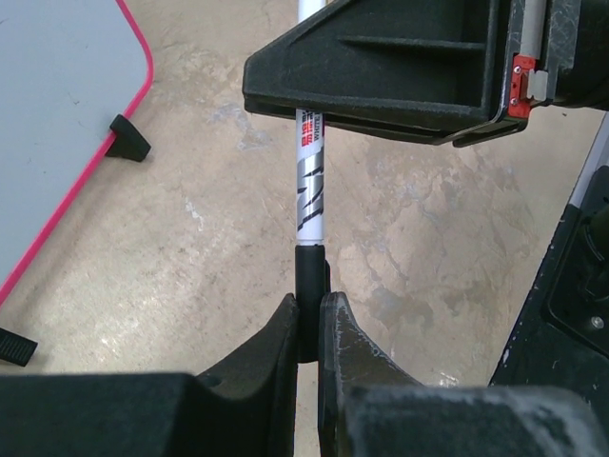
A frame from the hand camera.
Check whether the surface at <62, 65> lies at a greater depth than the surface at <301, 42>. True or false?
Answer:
True
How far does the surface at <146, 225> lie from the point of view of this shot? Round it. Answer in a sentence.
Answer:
From the viewpoint of this photo, the surface at <146, 225> is 11 inches away.
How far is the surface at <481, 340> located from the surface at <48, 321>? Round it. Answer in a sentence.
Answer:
The 3D distance between the surface at <481, 340> and the surface at <48, 321> comes to 11 inches.
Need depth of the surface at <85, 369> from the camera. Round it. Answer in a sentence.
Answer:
As far as I can tell, the surface at <85, 369> is 9 inches from the camera.
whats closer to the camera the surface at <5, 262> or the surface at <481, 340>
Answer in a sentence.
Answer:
Measured from the camera, the closer of the surface at <5, 262> and the surface at <481, 340> is the surface at <5, 262>.
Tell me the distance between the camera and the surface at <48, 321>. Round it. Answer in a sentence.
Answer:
The z-distance from the camera to the surface at <48, 321> is 10 inches.
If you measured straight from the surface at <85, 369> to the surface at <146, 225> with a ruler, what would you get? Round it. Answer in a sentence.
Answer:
Taking depth into account, the surface at <85, 369> and the surface at <146, 225> are 4 inches apart.
